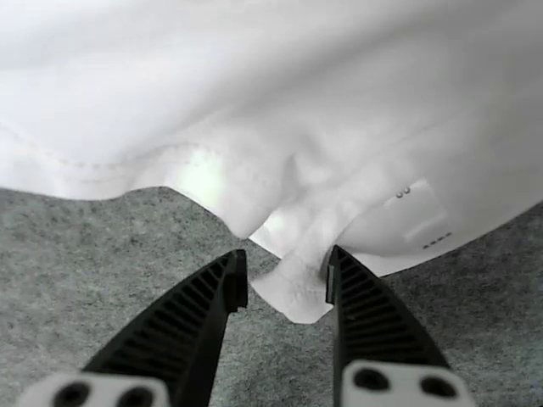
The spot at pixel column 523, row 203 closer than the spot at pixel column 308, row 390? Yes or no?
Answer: Yes.
